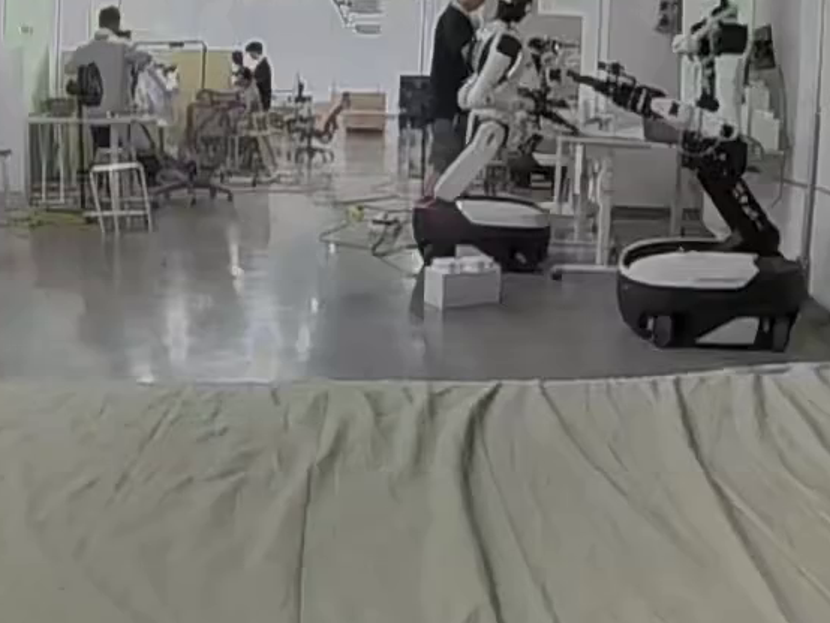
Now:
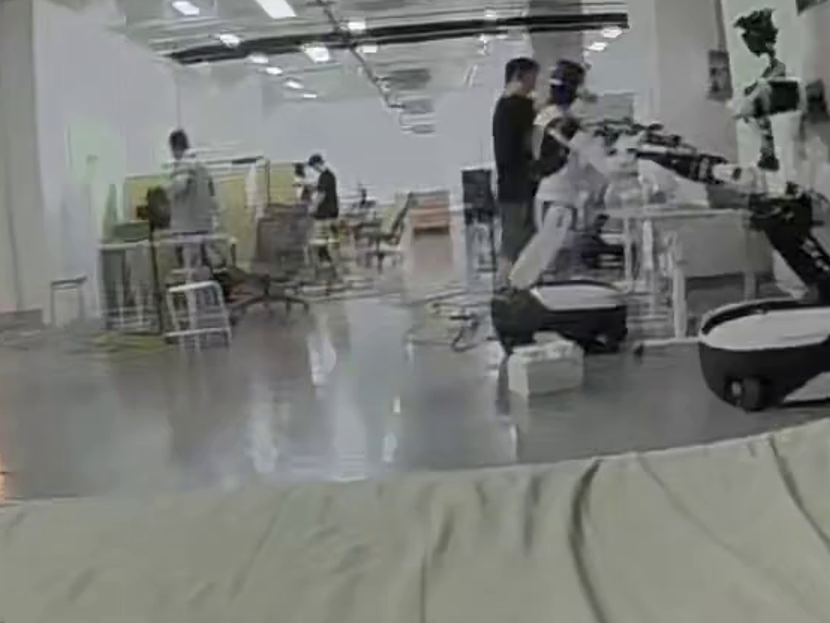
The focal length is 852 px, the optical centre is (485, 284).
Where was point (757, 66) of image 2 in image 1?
[708, 5]
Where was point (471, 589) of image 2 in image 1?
[354, 507]
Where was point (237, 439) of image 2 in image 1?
[151, 325]
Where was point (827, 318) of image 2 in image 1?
[748, 264]
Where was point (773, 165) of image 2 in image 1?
[712, 105]
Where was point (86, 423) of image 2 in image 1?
[0, 297]
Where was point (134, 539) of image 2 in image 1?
[22, 428]
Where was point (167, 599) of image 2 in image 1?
[47, 494]
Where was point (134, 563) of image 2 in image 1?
[19, 453]
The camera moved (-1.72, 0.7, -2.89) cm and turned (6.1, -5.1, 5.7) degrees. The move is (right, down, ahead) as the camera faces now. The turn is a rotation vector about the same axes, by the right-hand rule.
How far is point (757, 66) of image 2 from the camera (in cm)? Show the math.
In image 1: (708, 5)
Lens distortion: too large to triangulate
Depth by eye ≈ 321.0 cm
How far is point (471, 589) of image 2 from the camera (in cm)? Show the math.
In image 1: (354, 507)
Lens distortion: too large to triangulate
Depth by eye ≈ 86.9 cm
